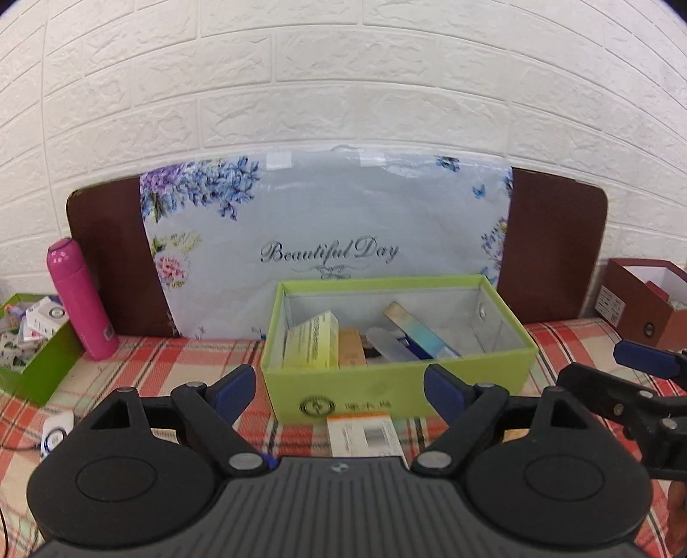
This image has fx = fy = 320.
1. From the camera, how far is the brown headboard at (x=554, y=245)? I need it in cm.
The camera is 39.9 centimeters from the brown headboard at (x=554, y=245).
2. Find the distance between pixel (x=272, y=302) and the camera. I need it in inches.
Roughly 17.0 inches from the viewpoint.
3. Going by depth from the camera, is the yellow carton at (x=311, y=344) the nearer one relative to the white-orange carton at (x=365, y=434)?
no
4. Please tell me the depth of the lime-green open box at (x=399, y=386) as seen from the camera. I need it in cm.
The depth is 29.1 centimeters.
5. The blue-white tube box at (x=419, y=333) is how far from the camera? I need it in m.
It's about 0.361 meters away.
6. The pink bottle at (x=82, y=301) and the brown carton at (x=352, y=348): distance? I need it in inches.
My estimate is 15.6 inches.
